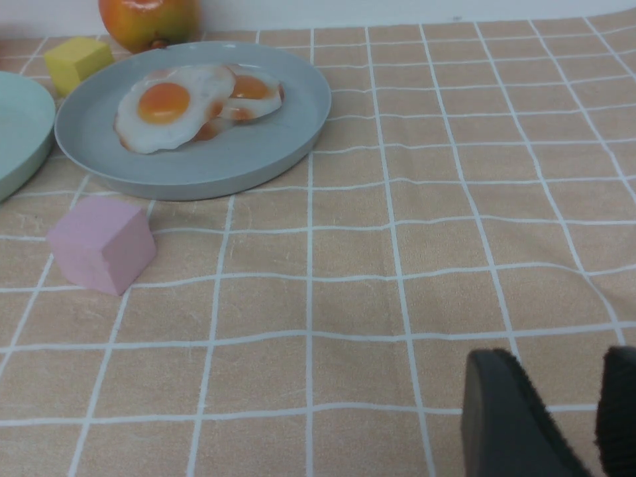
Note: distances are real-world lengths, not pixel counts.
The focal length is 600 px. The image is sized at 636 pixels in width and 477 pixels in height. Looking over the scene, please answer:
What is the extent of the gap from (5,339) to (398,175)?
238 millimetres

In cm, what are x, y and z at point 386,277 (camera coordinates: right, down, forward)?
(3.6, 2.1, 31.3)

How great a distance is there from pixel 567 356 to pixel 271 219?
17.5 cm

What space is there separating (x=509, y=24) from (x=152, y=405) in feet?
1.477

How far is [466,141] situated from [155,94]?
0.215m

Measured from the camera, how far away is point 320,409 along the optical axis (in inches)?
10.08

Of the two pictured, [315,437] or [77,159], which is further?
[77,159]

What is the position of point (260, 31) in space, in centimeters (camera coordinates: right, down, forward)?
(-5.3, -18.9, 55.4)

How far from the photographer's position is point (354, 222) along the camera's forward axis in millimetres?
348

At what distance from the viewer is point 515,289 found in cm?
30.2

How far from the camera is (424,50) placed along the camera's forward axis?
1.665ft

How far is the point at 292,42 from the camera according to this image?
53.5 cm

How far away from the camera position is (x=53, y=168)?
1.321 ft

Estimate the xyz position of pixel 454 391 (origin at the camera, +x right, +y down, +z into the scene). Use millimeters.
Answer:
(59, 66, 259)

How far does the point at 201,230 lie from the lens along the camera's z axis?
348 millimetres

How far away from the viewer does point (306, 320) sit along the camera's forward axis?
11.58 inches

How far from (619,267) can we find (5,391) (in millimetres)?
304

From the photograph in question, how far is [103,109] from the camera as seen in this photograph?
0.446m

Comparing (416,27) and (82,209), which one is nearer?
(82,209)

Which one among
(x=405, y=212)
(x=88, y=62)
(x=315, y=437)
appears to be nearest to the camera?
(x=315, y=437)

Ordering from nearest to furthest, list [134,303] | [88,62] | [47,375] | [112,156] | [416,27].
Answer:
1. [47,375]
2. [134,303]
3. [112,156]
4. [88,62]
5. [416,27]

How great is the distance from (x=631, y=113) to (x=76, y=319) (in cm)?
37.9

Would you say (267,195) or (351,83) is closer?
(267,195)
